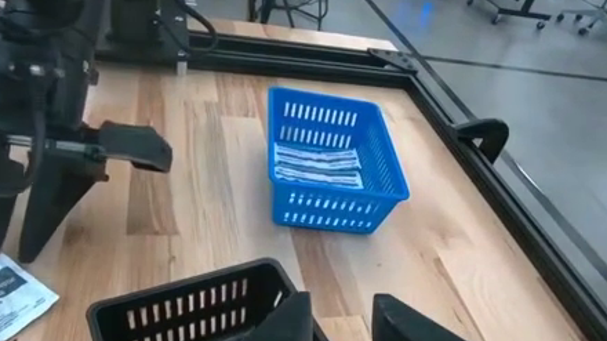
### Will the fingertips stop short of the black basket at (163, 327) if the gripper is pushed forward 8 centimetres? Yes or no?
yes

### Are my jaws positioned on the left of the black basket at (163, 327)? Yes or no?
no

